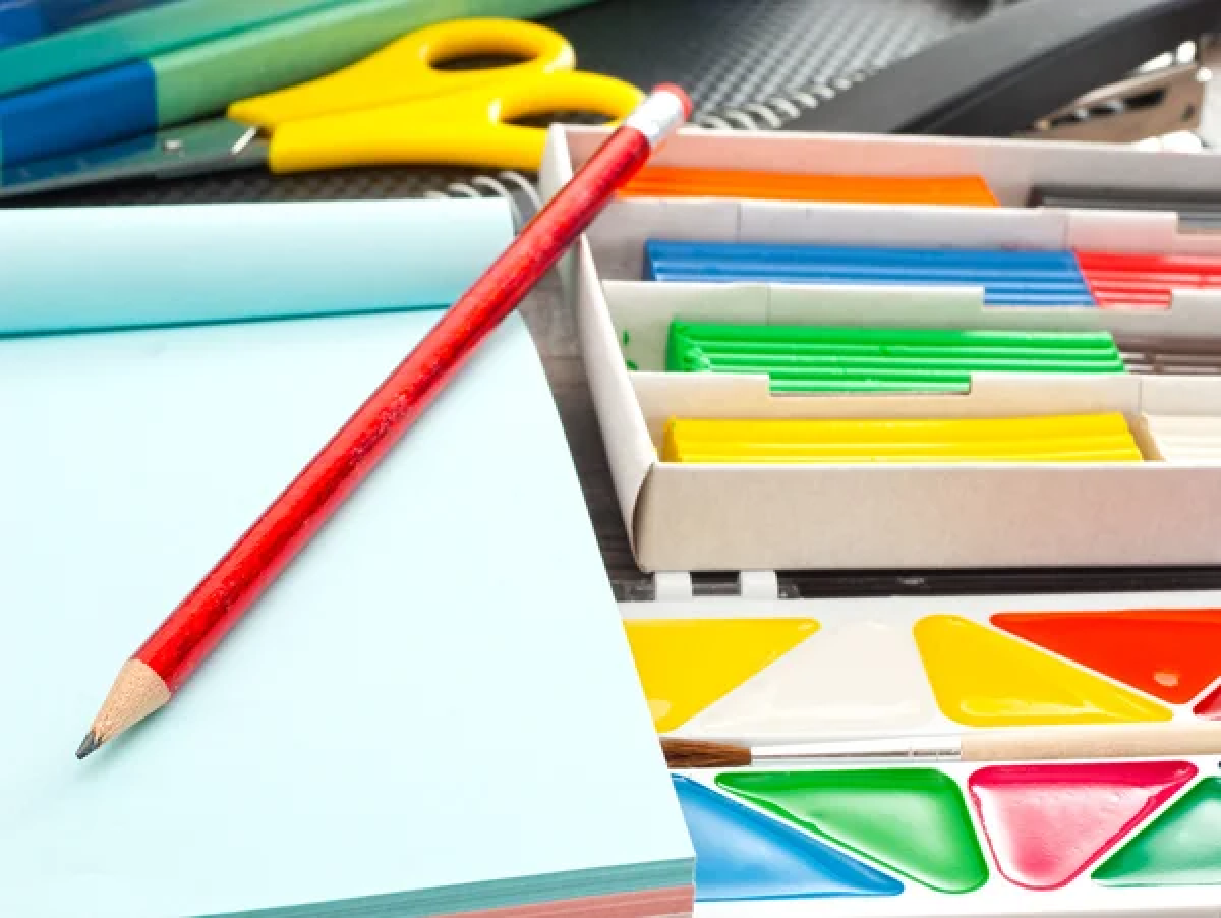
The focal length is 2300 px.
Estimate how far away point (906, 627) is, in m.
0.372
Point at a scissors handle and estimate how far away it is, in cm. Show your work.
Pixel: (450, 127)
Opposite edges: (271, 155), (642, 94)
Size in the image = sqrt((642 - 271)^2 + (155 - 94)^2) = 376 px
True size: about 7.6 cm
Distance = focal length * true size / size in the image = 2300 * 7.6 / 376 = 46.5 cm
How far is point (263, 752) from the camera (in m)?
0.312
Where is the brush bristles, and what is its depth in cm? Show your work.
Pixel: (705, 754)
Opposite edges: (662, 750), (749, 758)
Size in the image = sqrt((749 - 662)^2 + (758 - 750)^2) = 87 px
True size: about 1.3 cm
Distance = focal length * true size / size in the image = 2300 * 1.3 / 87 = 34.4 cm
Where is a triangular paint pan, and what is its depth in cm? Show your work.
Pixel: (880, 819)
Opposite edges: (723, 774), (981, 851)
Size in the image = sqrt((981 - 723)^2 + (851 - 774)^2) = 269 px
True size: about 4.1 cm
Distance = focal length * true size / size in the image = 2300 * 4.1 / 269 = 35.1 cm
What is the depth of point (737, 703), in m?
0.358
